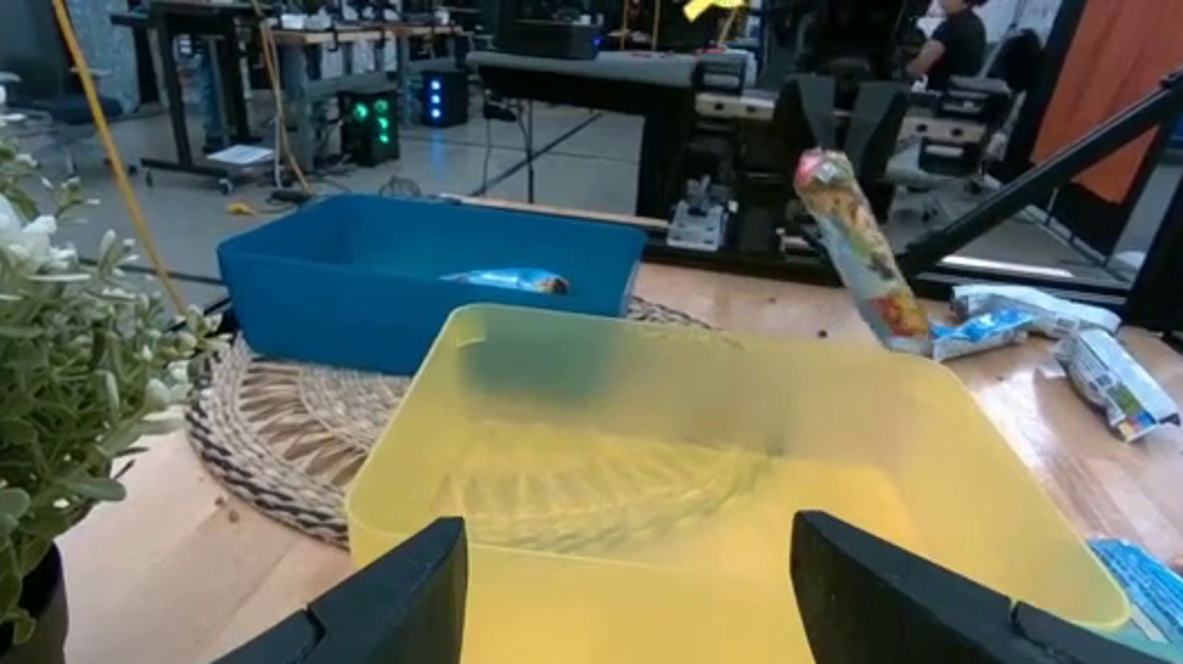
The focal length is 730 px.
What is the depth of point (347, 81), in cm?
486.4
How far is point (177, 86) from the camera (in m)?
4.128
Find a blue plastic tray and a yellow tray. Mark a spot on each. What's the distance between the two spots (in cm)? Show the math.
Blue plastic tray: pixel (345, 302), depth ≈ 44.1 cm
Yellow tray: pixel (629, 446), depth ≈ 41.1 cm
Gap in the image plane ≈ 19.0 cm
Depth gap = 44.1 - 41.1 = 3.0 cm
Distance = sqrt(gap in the image plane^2 + depth gap^2) = sqrt(19.0^2 + 3.0^2) = 19.2 cm
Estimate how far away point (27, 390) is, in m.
0.142
